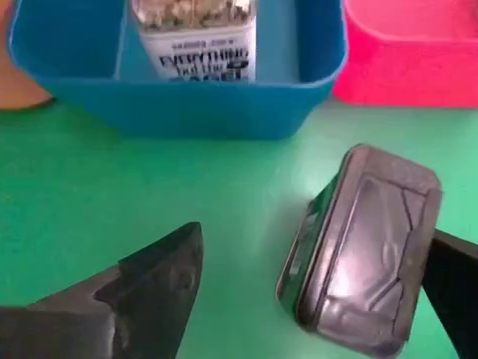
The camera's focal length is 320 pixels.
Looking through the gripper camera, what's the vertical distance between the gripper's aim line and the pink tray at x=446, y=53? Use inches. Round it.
Up 2 in.
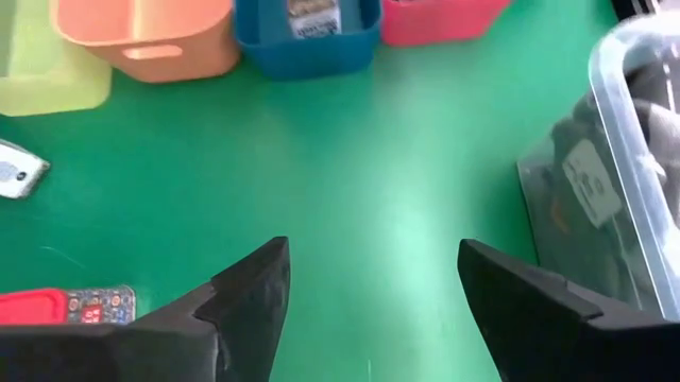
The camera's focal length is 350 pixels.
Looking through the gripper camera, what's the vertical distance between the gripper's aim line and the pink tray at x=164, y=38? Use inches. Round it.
Up 3 in.
